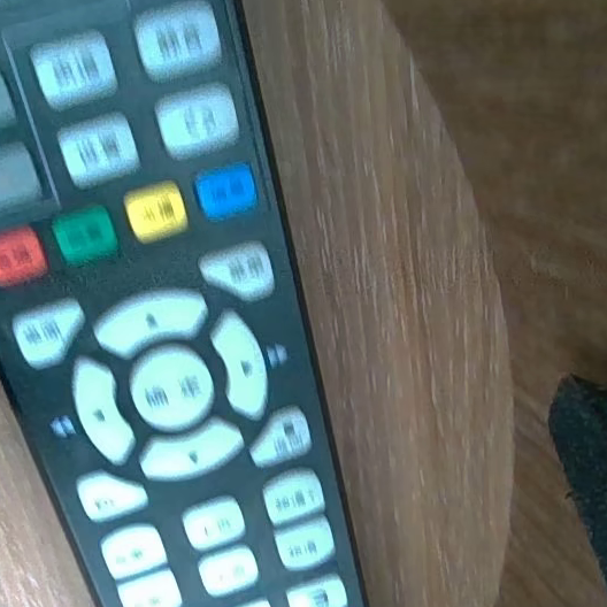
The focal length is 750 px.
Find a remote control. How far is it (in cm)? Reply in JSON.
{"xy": [73, 97], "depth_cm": 10.4}
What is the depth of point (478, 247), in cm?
14.4
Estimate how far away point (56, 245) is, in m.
0.112
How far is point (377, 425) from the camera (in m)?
0.158
